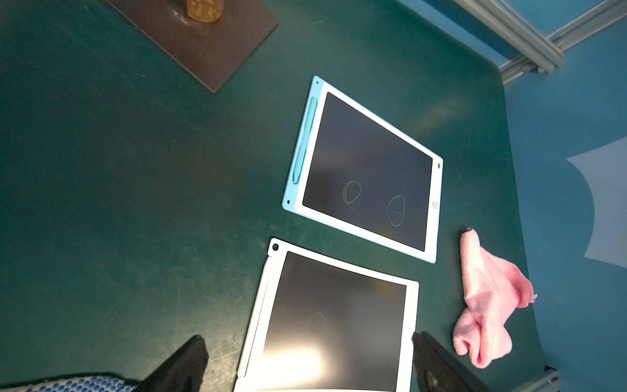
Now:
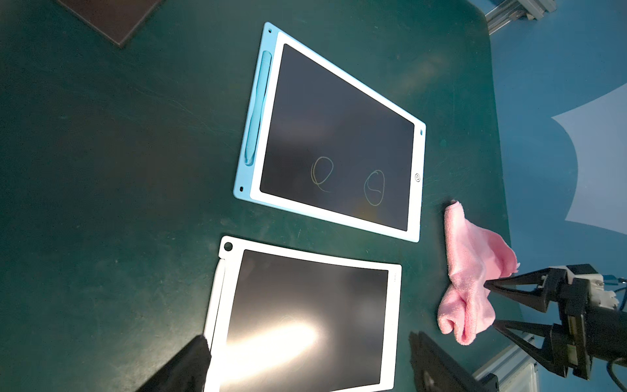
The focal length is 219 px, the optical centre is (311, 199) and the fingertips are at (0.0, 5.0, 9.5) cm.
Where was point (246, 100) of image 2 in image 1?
[296, 133]
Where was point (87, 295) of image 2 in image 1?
[173, 272]
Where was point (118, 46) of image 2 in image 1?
[213, 93]
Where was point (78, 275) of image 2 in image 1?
[169, 256]
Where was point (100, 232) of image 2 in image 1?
[186, 225]
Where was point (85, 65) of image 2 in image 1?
[191, 105]
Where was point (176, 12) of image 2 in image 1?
[252, 70]
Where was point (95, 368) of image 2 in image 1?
[172, 331]
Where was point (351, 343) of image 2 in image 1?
[370, 349]
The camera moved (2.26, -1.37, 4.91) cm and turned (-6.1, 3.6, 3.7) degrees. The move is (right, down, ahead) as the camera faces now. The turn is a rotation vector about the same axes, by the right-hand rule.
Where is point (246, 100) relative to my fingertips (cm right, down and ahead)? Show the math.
Same point in image 1: (296, 133)
Lens distortion: small
With the camera's turn undone = (296, 133) rotated by (6.1, -3.6, -3.7) degrees = (276, 108)
Disparity in x = 276 − 246 = 30 px
Pixels from centre = 276 − 311 = -35 px
Depth = (focal length × move right − pixels from centre × move ahead) / disparity = (219 × 2.26 − (-35) × 4.91) / 30 = (494.94 − (-171.85)) / 30 = 666.79 / 30 = 22.2 cm
Right of the camera ≈ -6.6 cm
Down from the camera ≈ -9.4 cm
Offset = (right, down, depth) − fingertips = (-6.6, -9.4, 22.2) − (0.0, 5.0, 9.5) = (-6.6, -14.4, 12.7) cm
Between the fingers? no
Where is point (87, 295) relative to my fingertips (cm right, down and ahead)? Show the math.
Same point in image 1: (173, 272)
Lens distortion: small
With the camera's turn undone = (173, 272) rotated by (6.1, -3.6, -3.7) degrees = (162, 259)
Disparity in x = 162 − 87 = 75 px
Pixels from centre = 162 − 311 = -149 px
Depth = (focal length × move right − pixels from centre × move ahead) / disparity = (219 × 2.26 − (-149) × 4.91) / 75 = (494.94 − (-731.59)) / 75 = 1226.53 / 75 = 16.4 cm
Right of the camera ≈ -16.8 cm
Down from the camera ≈ 6.7 cm
Offset = (right, down, depth) − fingertips = (-16.8, 6.7, 16.4) − (0.0, 5.0, 9.5) = (-16.8, 1.7, 6.9) cm
Between the fingers? no
